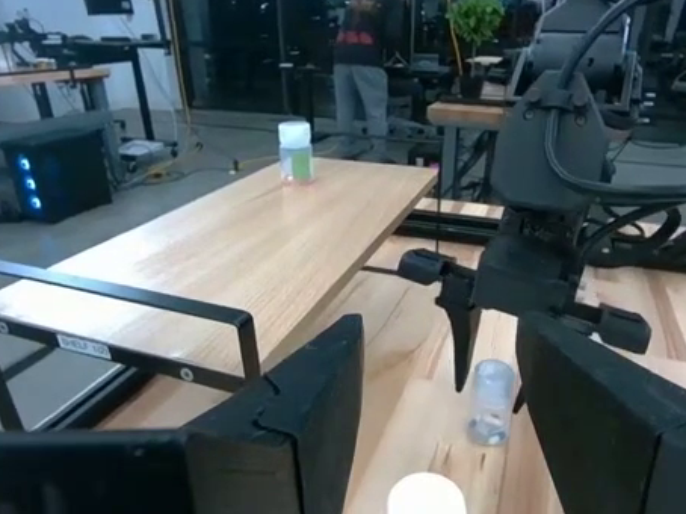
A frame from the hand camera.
If you widened the canvas to add room next to the translucent bottle at (488, 424) on the side away from the small pale bluish bottle at (293, 130), which edge would you extend, left or right?
[A] right
[B] left
[A] right
On which side should I place a label so it stays clear of the translucent bottle at (488, 424), right or left?
[A] right
[B] left
[B] left
Which is nearer to bumping into the top border of the picture: the small pale bluish bottle at (293, 130) or the translucent bottle at (488, 424)?
[A] the small pale bluish bottle
[B] the translucent bottle
[A] the small pale bluish bottle
